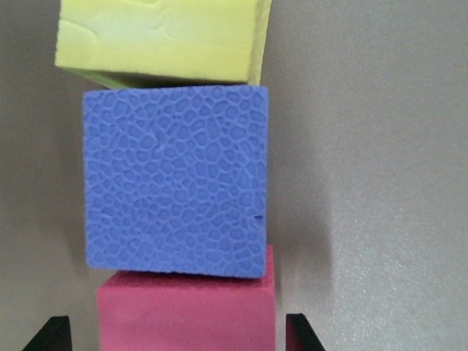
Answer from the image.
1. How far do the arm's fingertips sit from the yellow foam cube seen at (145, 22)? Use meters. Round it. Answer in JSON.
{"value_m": 0.12}
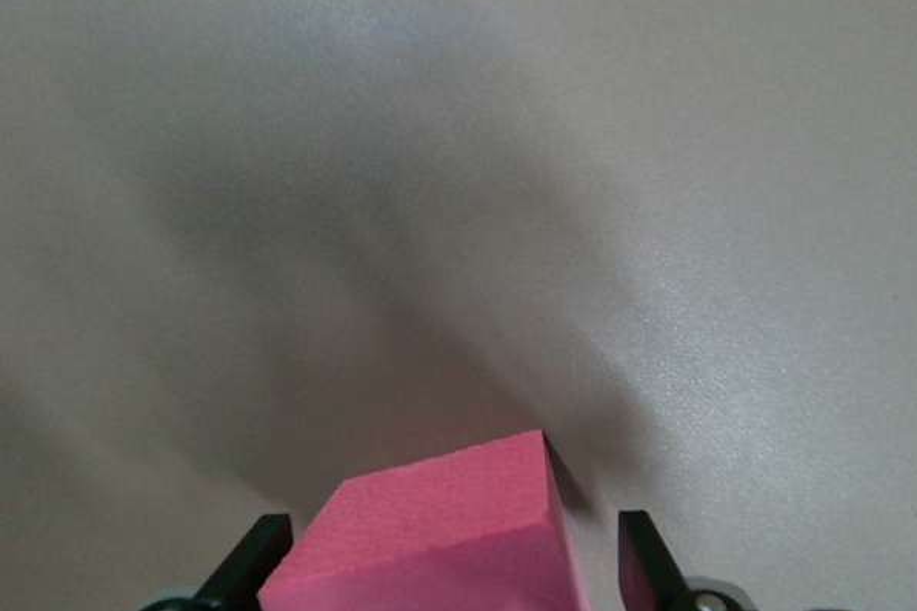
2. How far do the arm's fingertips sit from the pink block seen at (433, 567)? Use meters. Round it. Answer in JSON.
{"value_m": 0.06}
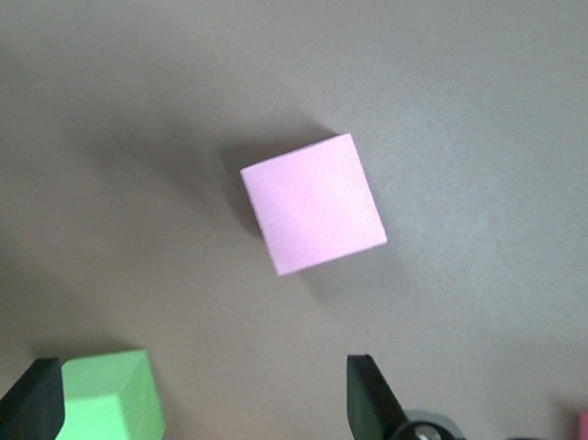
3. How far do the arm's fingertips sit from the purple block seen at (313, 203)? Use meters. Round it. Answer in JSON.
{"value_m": 0.10}
